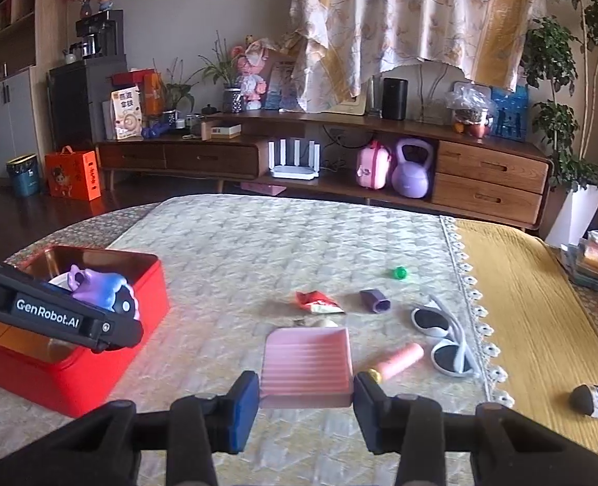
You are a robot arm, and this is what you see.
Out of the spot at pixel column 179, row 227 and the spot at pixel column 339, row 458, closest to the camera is the spot at pixel column 339, row 458.
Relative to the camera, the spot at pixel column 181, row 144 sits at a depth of 1.98 m.
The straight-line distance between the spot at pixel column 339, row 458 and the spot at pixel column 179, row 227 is 0.46 m.
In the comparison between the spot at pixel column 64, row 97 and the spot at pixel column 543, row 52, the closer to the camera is the spot at pixel column 543, row 52.
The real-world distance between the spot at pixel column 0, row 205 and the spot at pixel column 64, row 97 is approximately 0.99 m.
